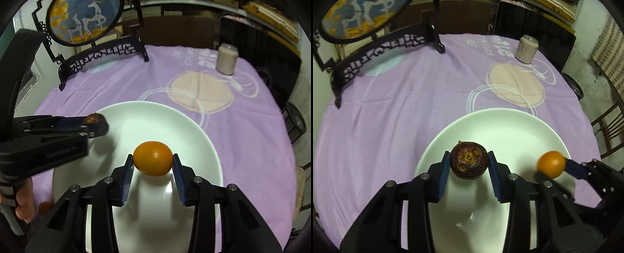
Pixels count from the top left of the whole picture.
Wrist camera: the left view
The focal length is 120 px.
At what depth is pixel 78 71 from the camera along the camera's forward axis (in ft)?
1.330

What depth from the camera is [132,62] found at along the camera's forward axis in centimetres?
38.7

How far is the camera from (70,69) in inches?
15.22

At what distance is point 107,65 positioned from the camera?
41.1 centimetres

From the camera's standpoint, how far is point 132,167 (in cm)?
10.5

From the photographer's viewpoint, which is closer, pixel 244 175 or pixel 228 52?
pixel 244 175

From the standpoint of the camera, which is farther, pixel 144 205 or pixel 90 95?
pixel 90 95

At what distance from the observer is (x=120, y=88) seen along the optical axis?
11.55 inches

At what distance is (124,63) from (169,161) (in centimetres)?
41.5

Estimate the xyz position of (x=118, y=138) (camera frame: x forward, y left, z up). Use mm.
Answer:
(196, 60, -20)

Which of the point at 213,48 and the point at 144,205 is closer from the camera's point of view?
the point at 144,205

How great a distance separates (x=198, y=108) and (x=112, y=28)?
403mm

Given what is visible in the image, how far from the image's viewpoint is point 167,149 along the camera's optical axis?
11.0 centimetres

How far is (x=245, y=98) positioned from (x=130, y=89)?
0.288m

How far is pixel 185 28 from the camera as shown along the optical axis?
0.697 m

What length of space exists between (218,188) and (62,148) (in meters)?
0.111

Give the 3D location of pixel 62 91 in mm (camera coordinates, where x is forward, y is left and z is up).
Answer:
(362, 368, 142)
